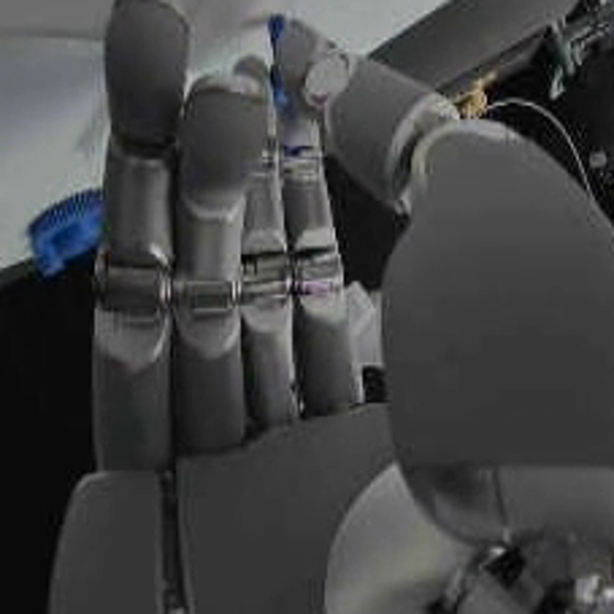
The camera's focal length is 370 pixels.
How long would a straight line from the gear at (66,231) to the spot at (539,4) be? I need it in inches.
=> 19.4 in
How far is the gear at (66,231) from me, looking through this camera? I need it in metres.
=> 0.214 m
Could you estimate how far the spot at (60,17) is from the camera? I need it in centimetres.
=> 7.1 cm
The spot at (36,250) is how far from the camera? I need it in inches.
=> 8.3 in
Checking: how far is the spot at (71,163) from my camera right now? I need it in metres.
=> 0.156 m
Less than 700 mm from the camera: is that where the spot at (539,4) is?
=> Yep
